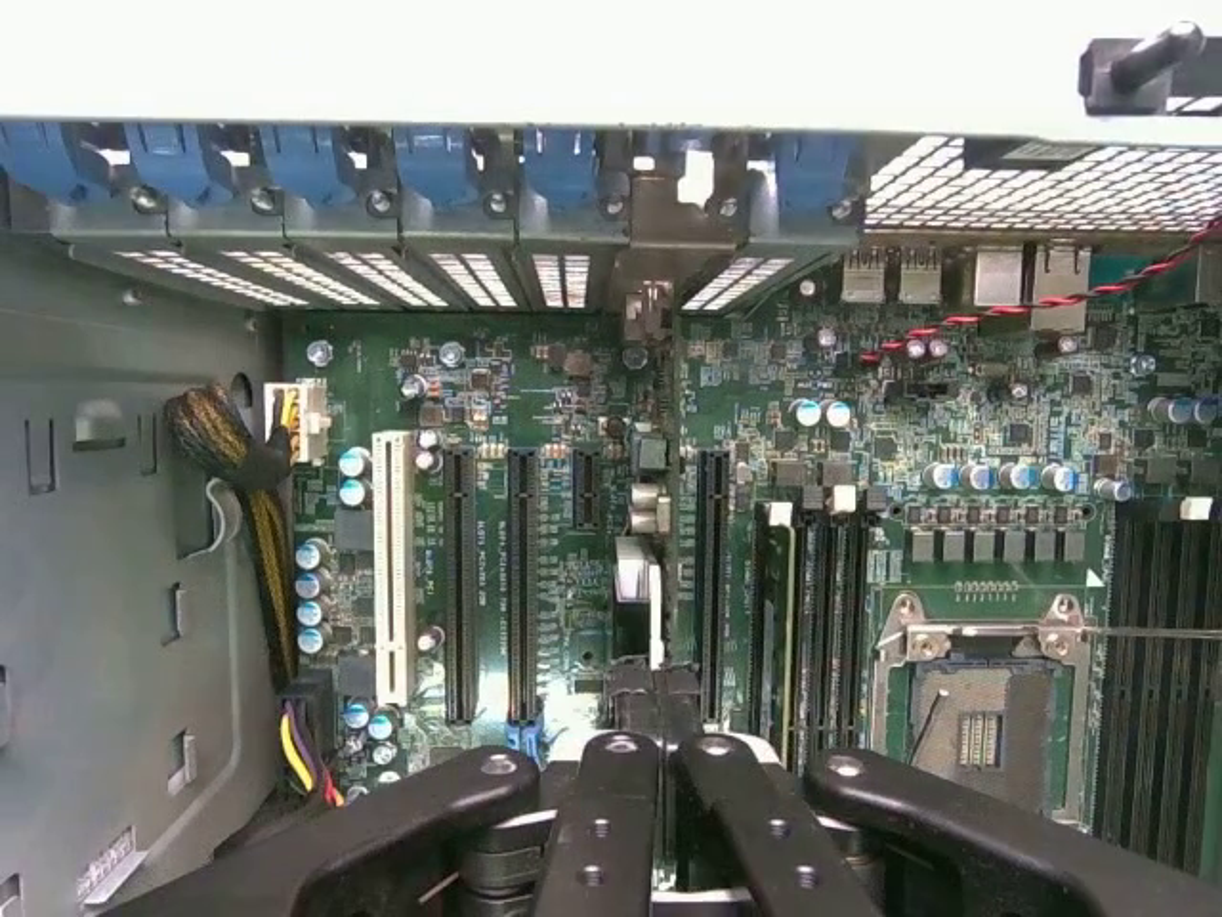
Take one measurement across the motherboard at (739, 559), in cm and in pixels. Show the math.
Actual span ≈ 30.2 cm
Edges: (298, 559), (1205, 559)
Span in the image = 1205 − 298 = 907 px
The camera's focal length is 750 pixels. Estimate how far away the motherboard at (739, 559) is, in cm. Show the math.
Distance from the camera = focal length × actual span ÷ span in the image = 750 × 30.2 ÷ 907 = 25.0 cm
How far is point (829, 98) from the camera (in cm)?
9.2
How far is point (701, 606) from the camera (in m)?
0.248
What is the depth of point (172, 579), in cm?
18.6
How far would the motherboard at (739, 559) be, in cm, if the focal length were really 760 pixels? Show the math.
Distance from the camera = focal length × actual span ÷ span in the image = 760 × 30.2 ÷ 907 = 25.3 cm
